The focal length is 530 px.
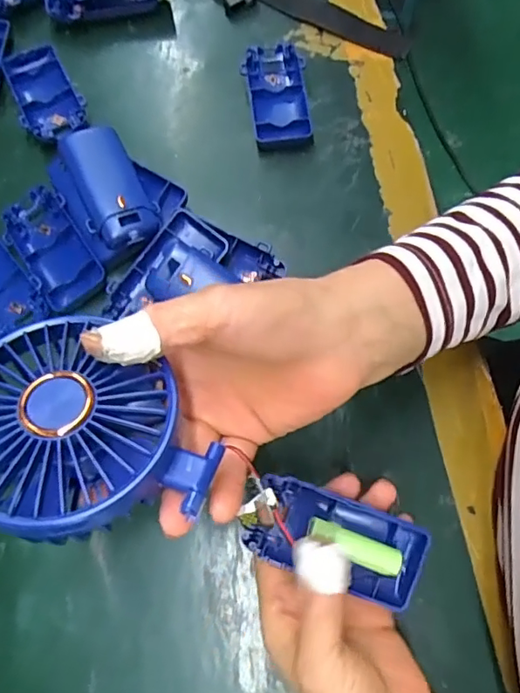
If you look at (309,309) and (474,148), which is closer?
(309,309)

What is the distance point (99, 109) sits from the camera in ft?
1.473

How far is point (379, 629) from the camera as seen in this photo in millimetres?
271

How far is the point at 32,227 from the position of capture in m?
0.393

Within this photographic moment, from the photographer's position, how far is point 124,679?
0.977ft

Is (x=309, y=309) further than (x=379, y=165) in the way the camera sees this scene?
No

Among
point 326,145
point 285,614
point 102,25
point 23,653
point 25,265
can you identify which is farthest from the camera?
point 102,25

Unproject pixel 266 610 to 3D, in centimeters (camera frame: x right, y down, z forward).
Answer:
(0.3, 13.0, 26.2)

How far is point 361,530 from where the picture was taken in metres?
0.278

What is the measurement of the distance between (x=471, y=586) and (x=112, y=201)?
1.099 feet

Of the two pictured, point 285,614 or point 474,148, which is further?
point 474,148

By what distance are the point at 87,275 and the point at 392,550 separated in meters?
0.262

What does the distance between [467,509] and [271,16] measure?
17.01 inches

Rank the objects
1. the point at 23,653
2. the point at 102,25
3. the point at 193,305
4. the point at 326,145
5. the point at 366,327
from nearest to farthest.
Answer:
the point at 193,305, the point at 366,327, the point at 23,653, the point at 326,145, the point at 102,25

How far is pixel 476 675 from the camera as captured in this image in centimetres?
29.6

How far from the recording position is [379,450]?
0.337 meters

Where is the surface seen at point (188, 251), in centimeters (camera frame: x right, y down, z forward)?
(-4.7, -6.2, 34.8)

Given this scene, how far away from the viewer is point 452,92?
58.89 inches

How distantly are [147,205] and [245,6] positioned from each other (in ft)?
0.779

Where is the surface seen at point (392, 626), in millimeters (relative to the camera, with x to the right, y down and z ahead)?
(69, 145, 275)

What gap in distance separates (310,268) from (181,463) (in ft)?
0.696

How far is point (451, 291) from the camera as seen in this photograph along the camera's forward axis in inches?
10.06

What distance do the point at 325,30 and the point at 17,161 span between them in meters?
0.283
